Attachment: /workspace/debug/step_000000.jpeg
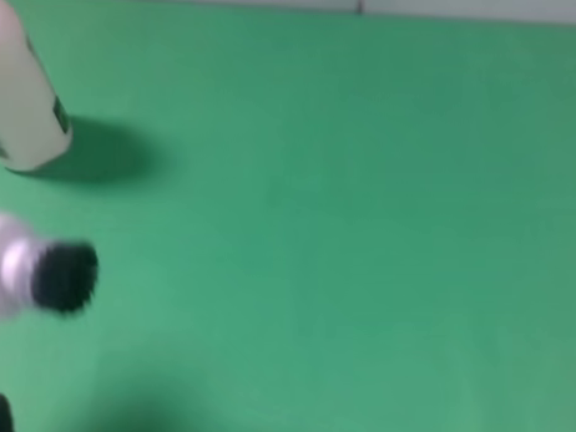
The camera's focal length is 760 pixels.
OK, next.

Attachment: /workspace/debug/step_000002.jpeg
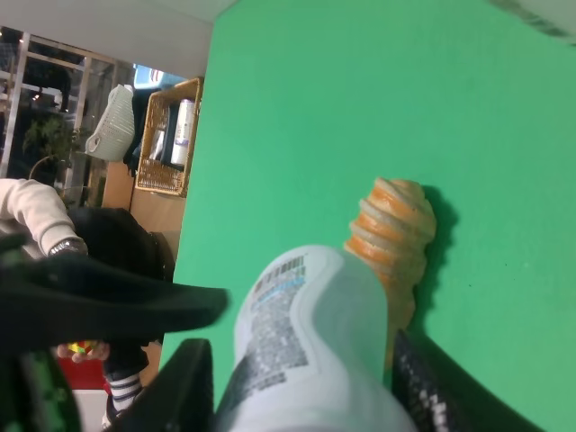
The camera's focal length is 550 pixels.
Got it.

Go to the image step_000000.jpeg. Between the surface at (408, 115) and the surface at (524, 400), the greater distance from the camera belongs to the surface at (408, 115).
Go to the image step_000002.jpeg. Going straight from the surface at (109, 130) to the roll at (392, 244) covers 1825 mm.
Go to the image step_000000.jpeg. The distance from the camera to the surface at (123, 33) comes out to 592 mm.
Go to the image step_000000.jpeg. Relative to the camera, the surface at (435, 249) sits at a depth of 475 mm.
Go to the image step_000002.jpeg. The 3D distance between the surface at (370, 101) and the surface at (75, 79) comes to 3660 mm.
